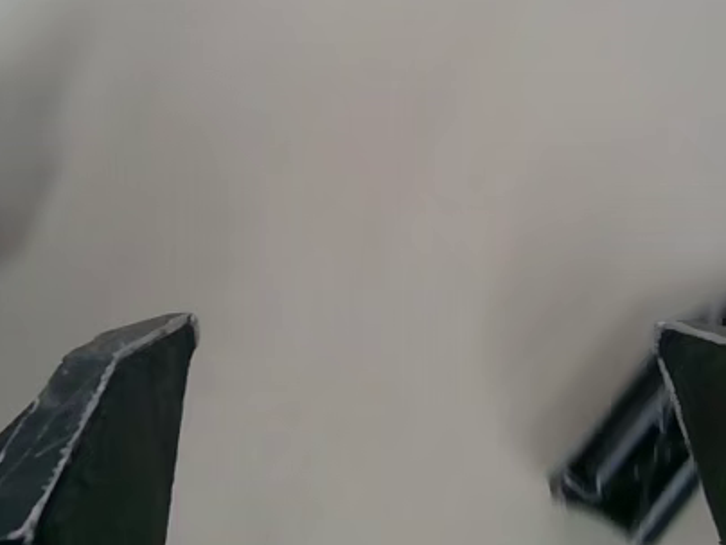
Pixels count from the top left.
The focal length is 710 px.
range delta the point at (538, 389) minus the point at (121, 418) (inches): 4.0
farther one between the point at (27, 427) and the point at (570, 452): point at (570, 452)
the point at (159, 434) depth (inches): 3.4
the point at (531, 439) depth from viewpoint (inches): 6.7
